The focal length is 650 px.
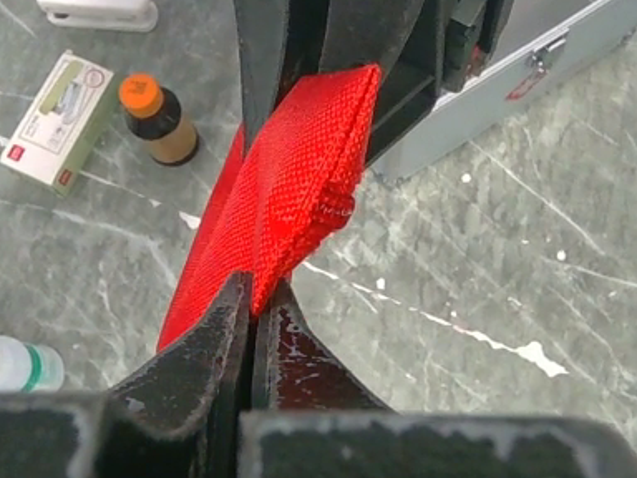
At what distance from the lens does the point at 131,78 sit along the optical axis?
0.466 metres

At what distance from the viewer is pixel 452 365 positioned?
1.634ft

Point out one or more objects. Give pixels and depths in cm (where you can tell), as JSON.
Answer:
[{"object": "white box", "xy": [57, 125], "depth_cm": 52.9}, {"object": "orange cap", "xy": [141, 92], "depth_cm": 46.3}, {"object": "white bottle", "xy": [2, 364], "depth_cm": 43.6}, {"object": "red cloth", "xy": [277, 203]}]

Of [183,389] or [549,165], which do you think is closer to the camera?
[183,389]

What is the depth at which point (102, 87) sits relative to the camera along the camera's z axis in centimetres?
53.6

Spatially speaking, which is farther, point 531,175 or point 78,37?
point 78,37

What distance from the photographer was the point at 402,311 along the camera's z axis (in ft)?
1.675

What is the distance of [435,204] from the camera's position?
530 mm

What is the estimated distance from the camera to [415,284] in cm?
51.5

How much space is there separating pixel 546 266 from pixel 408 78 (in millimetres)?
352

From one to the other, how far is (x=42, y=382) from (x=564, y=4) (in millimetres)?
530

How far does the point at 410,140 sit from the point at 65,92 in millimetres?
295

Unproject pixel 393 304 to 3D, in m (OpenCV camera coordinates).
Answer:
(0.058, 0.051, 0.512)

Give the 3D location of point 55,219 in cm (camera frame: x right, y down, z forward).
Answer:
(-22.5, -1.6, 54.6)

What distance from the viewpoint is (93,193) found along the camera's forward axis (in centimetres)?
55.0

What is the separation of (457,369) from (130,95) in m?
0.316

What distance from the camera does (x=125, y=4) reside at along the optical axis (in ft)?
1.816

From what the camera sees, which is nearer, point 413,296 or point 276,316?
point 276,316
